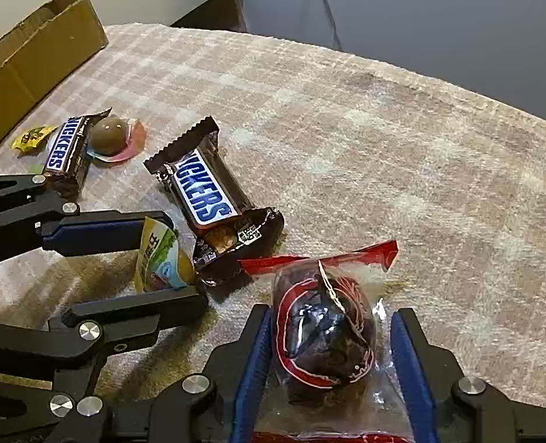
### Distance from the surface at (x=467, y=262) to the surface at (x=64, y=176)? I need it in inches. Answer in JSON.
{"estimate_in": 8.5}

### Compute the depth of the surface at (x=296, y=407) in camera coordinates. I need it in inches. Answer in JSON.
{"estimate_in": 3.9}

### Which is nearer in depth, the surface at (x=467, y=262) or the surface at (x=289, y=169)? Answer in JSON.
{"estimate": "surface at (x=467, y=262)"}

### Calculate the distance from the surface at (x=388, y=83) to the surface at (x=522, y=200). I need it in inches. Answer in JSON.
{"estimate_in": 3.9}

### Find the depth of the surface at (x=64, y=176). I need it in inches. Answer in JSON.
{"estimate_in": 7.5}

### From where the camera is, is the surface at (x=199, y=394) the more distant one compared to the surface at (x=388, y=83)? Answer in JSON.
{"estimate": false}

### What distance separates the surface at (x=522, y=200) from the camera? I need it in inches. Answer in JSON.
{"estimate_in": 5.3}

